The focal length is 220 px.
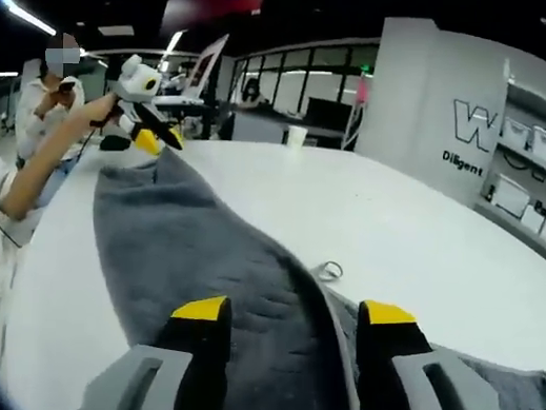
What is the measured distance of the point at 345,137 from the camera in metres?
2.715

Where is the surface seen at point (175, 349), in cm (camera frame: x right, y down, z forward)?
(-3.7, 5.3, 6.4)

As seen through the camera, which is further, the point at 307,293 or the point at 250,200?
the point at 250,200

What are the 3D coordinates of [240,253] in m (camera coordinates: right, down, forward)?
(-0.034, 0.050, 0.227)

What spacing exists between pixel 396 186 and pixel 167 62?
636.7 centimetres

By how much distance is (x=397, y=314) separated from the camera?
8.1 cm

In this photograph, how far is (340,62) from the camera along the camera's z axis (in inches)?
135.43

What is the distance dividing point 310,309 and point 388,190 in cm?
52.9

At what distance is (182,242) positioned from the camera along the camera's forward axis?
0.219m

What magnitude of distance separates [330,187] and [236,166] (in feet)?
0.740

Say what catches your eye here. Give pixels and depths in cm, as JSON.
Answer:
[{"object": "towel", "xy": [190, 232], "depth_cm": 23.9}, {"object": "paper cup", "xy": [298, 137], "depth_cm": 82.3}]

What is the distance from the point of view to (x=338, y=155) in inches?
36.26

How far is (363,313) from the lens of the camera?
90 mm

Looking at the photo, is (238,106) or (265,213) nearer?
(265,213)

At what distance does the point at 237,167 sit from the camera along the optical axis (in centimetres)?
50.3

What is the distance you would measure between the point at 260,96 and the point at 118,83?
321.3 cm

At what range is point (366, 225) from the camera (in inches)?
13.83

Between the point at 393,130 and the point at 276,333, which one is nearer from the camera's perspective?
the point at 276,333
